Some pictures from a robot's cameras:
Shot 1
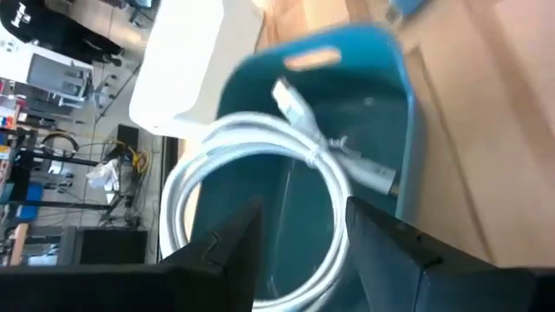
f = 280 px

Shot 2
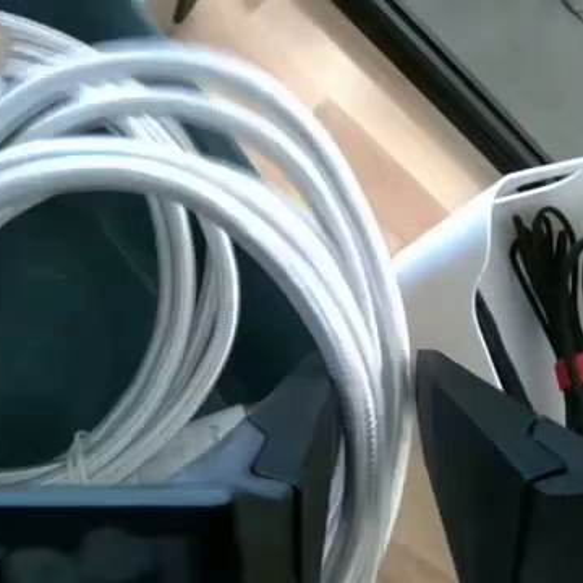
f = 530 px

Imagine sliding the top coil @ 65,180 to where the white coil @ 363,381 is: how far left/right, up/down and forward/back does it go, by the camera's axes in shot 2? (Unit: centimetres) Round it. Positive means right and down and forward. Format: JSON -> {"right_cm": 6, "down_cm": 4, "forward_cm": -1}
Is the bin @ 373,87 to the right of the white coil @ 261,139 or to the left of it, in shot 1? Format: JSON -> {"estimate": "right"}
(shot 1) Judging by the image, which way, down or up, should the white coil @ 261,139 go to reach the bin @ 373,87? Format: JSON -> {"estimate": "up"}
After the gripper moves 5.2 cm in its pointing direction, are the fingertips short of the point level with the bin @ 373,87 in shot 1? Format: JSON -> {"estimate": true}
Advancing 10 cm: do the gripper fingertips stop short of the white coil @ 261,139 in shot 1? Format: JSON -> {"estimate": false}
